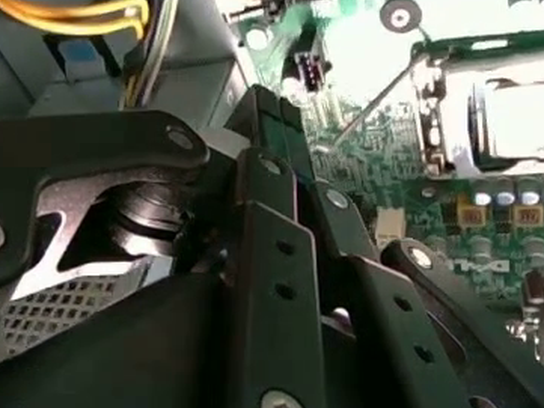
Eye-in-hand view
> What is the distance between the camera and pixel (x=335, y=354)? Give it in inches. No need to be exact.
4 in
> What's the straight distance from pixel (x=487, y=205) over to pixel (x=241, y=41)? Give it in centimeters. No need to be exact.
11 cm
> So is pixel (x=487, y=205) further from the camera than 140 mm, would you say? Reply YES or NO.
YES
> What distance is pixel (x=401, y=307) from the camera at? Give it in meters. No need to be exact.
0.10 m
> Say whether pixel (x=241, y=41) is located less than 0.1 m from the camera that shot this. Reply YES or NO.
NO
